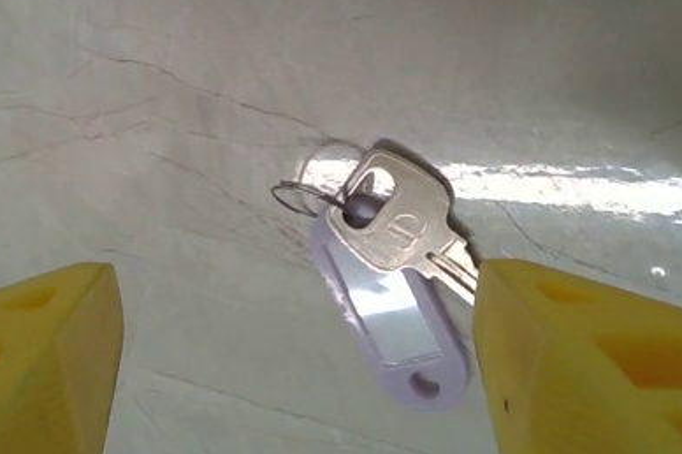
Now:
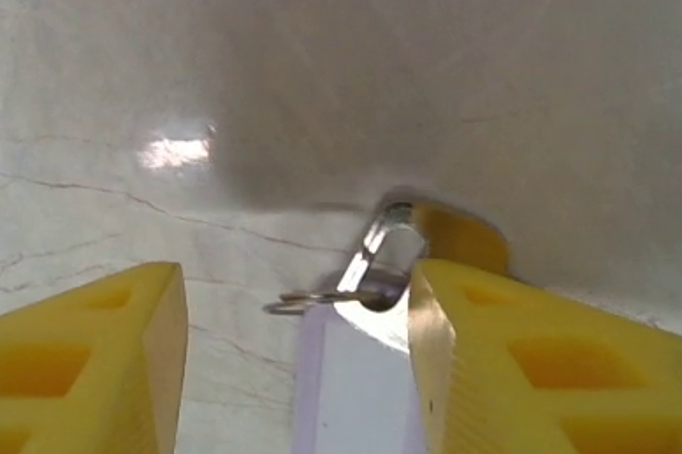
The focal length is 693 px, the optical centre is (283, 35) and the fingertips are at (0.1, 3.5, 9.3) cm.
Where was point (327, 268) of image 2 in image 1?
[278, 128]
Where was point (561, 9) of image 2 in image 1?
out of view
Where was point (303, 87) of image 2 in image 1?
out of view
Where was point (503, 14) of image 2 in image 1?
out of view
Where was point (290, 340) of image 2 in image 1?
[259, 188]
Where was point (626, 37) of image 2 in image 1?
out of view
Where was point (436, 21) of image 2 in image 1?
out of view
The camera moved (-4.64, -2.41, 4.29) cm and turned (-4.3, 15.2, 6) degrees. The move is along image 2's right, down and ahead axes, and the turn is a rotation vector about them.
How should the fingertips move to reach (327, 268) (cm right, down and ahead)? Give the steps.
Match in image 1: (278, 128)
Lens distortion: small
With the camera's turn undone = (278, 128) rotated by (4.3, -15.2, -6) degrees = (98, 88)
Disparity in x = 98 - 327 = -229 px
Pixels from centre = 98 - 283 = -185 px
Depth = (focal length × move right - pixels from centre × move ahead) / disparity = (693 × (-4.64) - (-185) × 4.29) / (-229) = (-3215.52 - (-793.65)) / (-229) = -2421.87 / (-229) = 10.6 cm
Right of the camera = (x - centre x) × depth / focal length = (327 - 283) × 10.6 / 693 = 0.7 cm
Down from the camera = (y - centre y) × depth / focal length = (268 - 35) × 10.6 / 693 = 3.6 cm
Offset = (right, down, depth) - fingertips = (0.7, 3.6, 10.6) - (0.1, 3.5, 9.3) = (0.6, 0.1, 1.3) cm
Is that point where the fingertips would close? maybe
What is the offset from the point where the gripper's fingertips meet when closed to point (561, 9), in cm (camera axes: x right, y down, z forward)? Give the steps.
Match in image 1: out of view, so can't triangulate
Depth ≈ 8.2 cm
Right of the camera = (x - centre x) × depth / focal length = (561 - 283) × 8.2 / 693 = 3.3 cm
Down from the camera = (y - centre y) × depth / focal length = (9 - 35) × 8.2 / 693 = -0.3 cm
Offset = (right, down, depth) - fingertips = (3.3, -0.3, 8.2) - (0.1, 3.5, 9.3) = (3.2, -3.8, -1.1) cm
Is that point where the fingertips would close? no
